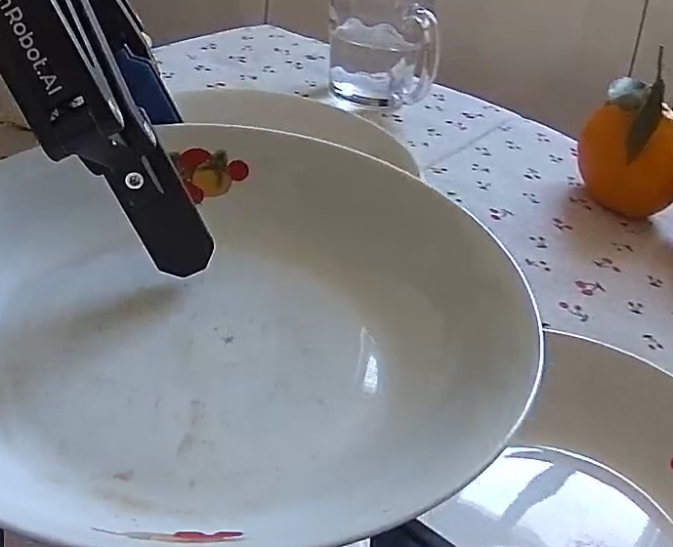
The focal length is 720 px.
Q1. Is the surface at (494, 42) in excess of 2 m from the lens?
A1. No

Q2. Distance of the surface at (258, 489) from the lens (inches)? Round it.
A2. Roughly 6 in

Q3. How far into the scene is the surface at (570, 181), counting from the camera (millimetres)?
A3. Roughly 487 mm

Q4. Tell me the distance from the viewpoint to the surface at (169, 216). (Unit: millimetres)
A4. Roughly 178 mm

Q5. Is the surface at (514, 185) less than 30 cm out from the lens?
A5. No

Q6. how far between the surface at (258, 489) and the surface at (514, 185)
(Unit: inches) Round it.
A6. Roughly 14 in

